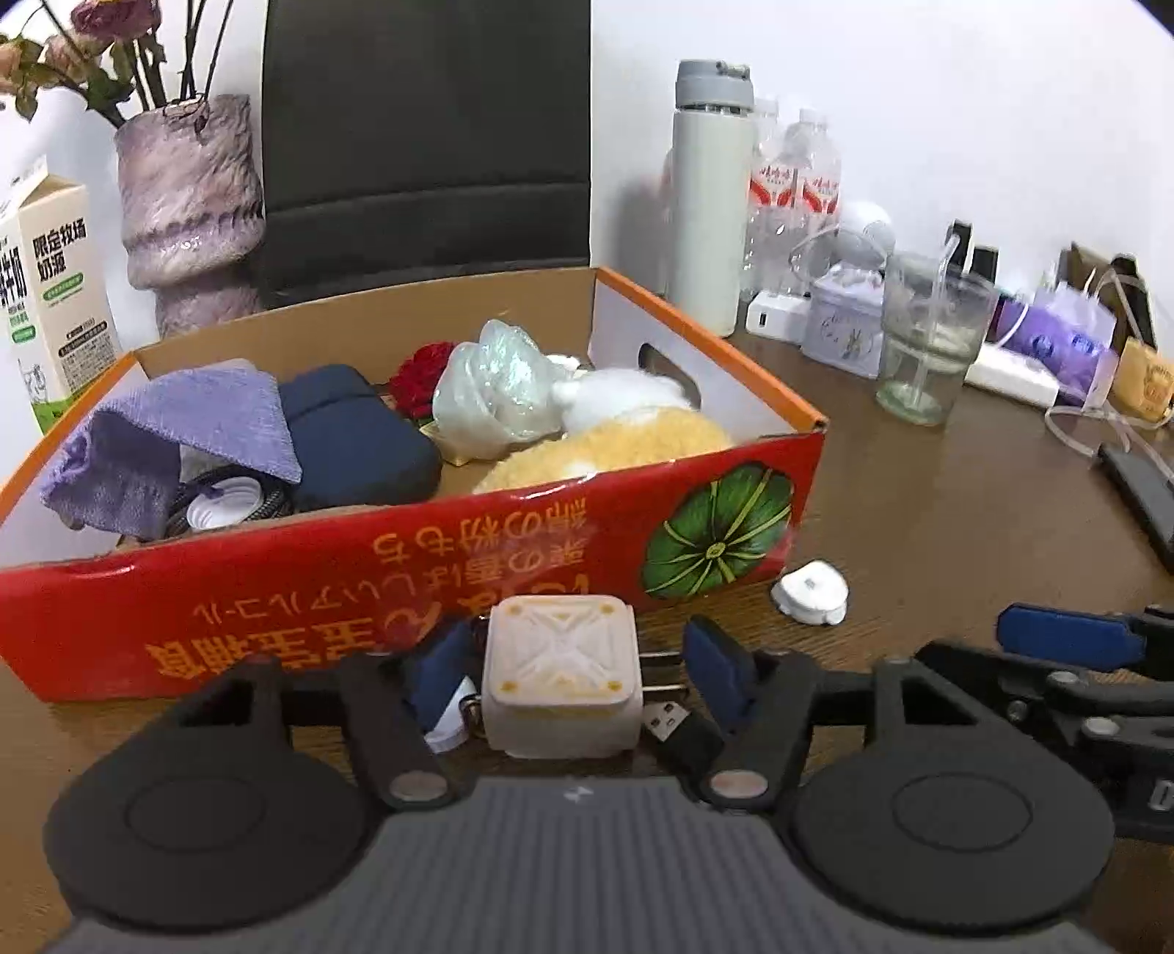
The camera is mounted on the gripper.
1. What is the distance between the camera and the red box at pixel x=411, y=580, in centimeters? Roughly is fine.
About 14 centimeters
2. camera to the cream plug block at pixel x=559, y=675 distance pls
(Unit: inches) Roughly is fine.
About 5 inches
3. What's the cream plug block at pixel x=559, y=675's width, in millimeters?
About 42 millimeters
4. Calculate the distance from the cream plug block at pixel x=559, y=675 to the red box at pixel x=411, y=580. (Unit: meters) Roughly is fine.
About 0.05 meters
